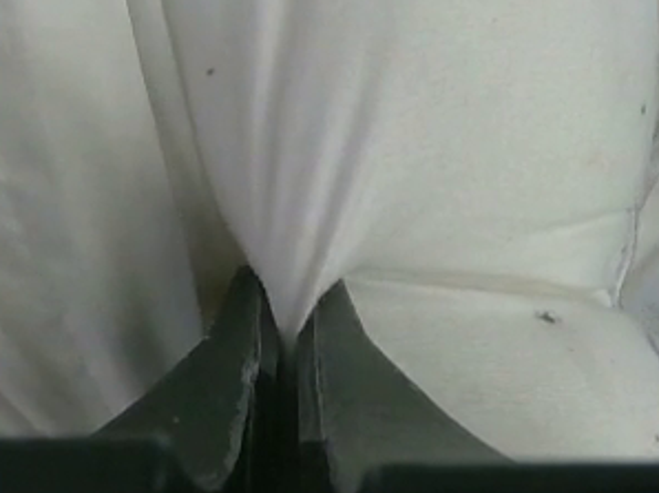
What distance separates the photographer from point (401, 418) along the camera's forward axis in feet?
0.275

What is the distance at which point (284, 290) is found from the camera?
0.399 ft

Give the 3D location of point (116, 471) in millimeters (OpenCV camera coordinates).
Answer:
(-8, 9, 34)

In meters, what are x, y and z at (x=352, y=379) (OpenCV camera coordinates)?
(0.002, 0.014, 0.094)

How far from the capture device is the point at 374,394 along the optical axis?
9.0 centimetres

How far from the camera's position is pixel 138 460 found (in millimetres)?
34

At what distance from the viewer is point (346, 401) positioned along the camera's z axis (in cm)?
8.8

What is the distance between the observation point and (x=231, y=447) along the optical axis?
2.96 inches

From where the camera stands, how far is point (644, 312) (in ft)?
1.638

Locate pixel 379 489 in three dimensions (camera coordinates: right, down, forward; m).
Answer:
(0.002, 0.010, 0.037)

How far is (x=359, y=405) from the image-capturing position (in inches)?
3.44

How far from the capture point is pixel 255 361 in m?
0.100
